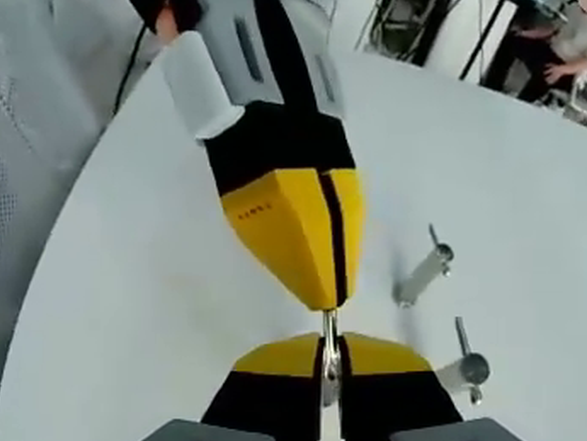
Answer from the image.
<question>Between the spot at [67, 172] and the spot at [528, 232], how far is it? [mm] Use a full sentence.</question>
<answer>Between the spot at [528, 232] and the spot at [67, 172], the distance is 455mm.</answer>
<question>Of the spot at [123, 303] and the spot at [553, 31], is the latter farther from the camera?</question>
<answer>Yep</answer>
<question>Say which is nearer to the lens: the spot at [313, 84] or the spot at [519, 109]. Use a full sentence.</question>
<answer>Of the spot at [313, 84] and the spot at [519, 109], nearest the camera position is the spot at [313, 84].</answer>
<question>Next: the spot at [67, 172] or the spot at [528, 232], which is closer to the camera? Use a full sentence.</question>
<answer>Of the spot at [67, 172] and the spot at [528, 232], nearest the camera position is the spot at [67, 172].</answer>
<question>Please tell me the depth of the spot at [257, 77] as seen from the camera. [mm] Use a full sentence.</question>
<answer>Looking through the camera, the spot at [257, 77] is about 106mm away.</answer>
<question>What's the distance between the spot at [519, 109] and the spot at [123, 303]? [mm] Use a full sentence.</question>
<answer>The vector from the spot at [519, 109] to the spot at [123, 303] has a length of 644mm.</answer>
